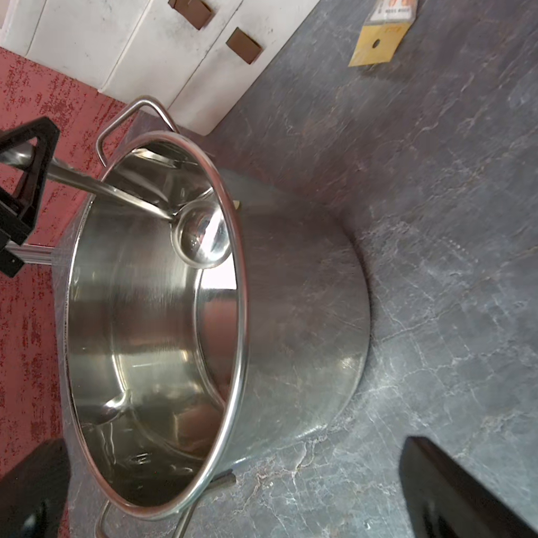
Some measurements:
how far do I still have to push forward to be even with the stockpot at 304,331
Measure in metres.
Around 0.123 m.
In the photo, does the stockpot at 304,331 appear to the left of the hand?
No.
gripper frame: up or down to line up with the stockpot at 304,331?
Down.
